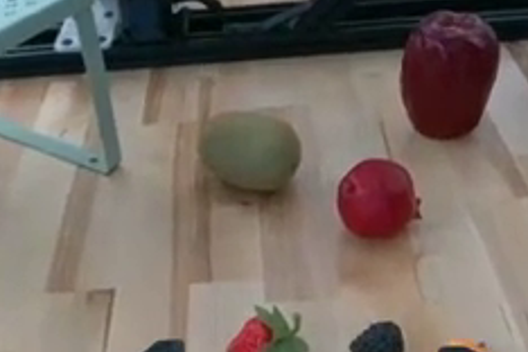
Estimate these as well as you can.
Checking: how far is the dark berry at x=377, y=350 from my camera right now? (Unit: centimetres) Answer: Roughly 37 cm.
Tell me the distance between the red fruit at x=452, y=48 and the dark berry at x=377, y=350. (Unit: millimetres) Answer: Roughly 228 mm.
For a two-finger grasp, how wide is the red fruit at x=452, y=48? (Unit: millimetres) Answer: Roughly 62 mm.
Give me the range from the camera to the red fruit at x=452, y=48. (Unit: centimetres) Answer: Roughly 48 cm.
